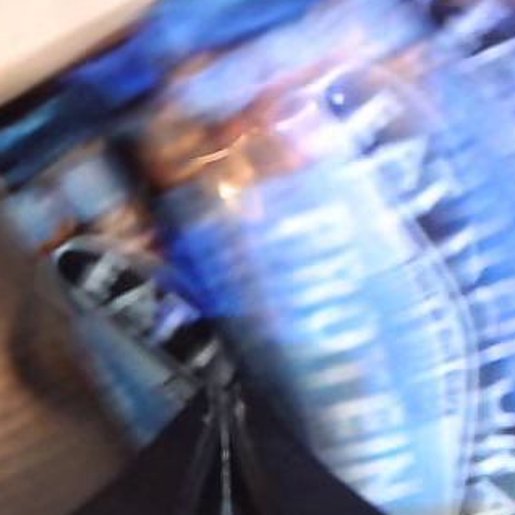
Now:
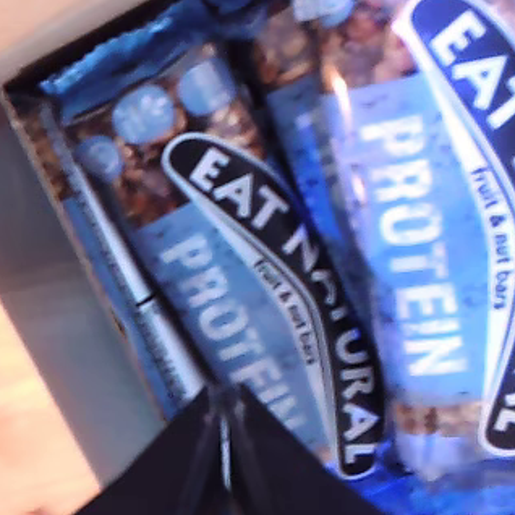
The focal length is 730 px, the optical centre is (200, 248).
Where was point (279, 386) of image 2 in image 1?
out of view
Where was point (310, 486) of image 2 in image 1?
on the gripper
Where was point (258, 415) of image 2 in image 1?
on the gripper
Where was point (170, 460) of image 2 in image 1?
on the gripper
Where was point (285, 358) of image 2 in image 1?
out of view
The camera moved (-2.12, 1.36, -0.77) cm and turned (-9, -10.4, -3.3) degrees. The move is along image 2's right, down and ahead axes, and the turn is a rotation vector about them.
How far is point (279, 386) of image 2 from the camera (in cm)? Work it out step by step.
Same point in image 1: out of view, so can't triangulate
Depth ≈ 16.8 cm
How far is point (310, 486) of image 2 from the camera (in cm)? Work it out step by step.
Same point in image 1: it moves with the camera, so can't triangulate
Depth ≈ 9.2 cm
